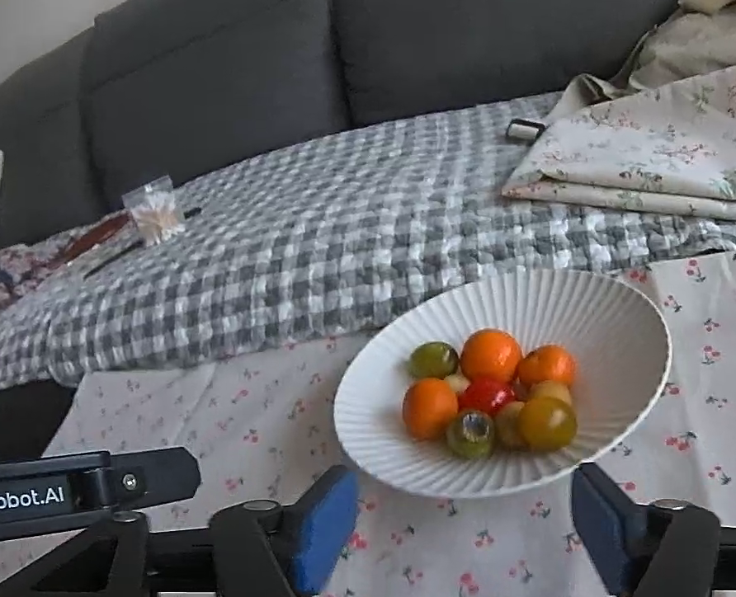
Find the distance between the grey-and-white checked blanket at (332,246) and the camera. Tell me briefly.
=> The z-distance from the camera to the grey-and-white checked blanket at (332,246) is 57.3 cm.
Find the distance between the ribbed white bowl at (596,321) and the camera. Tell me briefly.
=> The z-distance from the camera to the ribbed white bowl at (596,321) is 39.3 cm.
Find the distance between pixel (233,300) and the camera. Tell me briefly.
=> The z-distance from the camera to pixel (233,300) is 58.9 cm.
Find the distance between pixel (47,264) and the camera. Tell me briefly.
=> The z-distance from the camera to pixel (47,264) is 103.0 cm.
Find the distance between pixel (464,454) and the camera. Tell me briefly.
=> The z-distance from the camera to pixel (464,454) is 33.2 cm.
Find the distance between pixel (478,282) and the camera. Tell me briefly.
=> The z-distance from the camera to pixel (478,282) is 46.5 cm.
